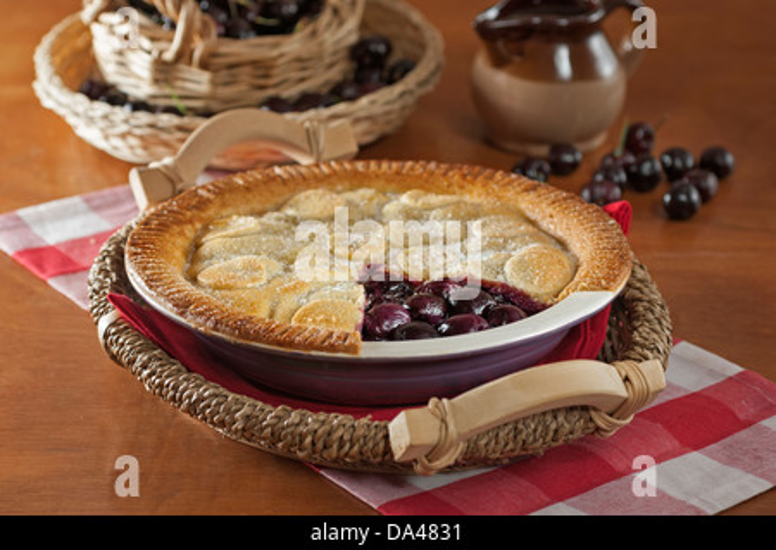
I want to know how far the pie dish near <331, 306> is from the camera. Its depth is about 0.788 metres.
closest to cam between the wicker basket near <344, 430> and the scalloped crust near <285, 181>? The wicker basket is in front.
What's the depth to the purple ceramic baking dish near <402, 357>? I'd say 0.733 metres.
